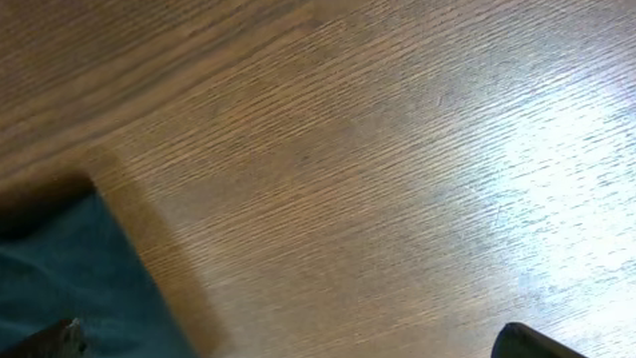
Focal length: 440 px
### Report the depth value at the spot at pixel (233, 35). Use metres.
0.190 m.

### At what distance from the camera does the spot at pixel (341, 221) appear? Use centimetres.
23.3 cm.

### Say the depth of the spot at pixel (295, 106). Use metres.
0.205 m.

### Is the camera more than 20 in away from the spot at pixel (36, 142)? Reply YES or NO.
NO.

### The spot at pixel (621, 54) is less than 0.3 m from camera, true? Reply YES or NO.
YES.

